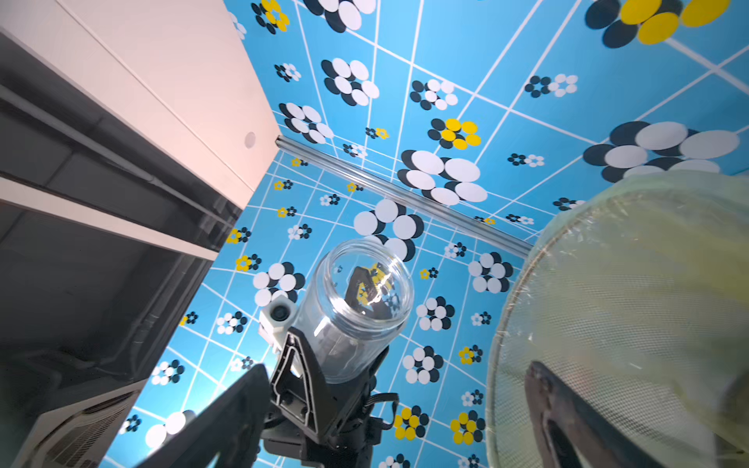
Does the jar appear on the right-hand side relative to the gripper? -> no
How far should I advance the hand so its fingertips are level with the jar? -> roughly 7.8 centimetres
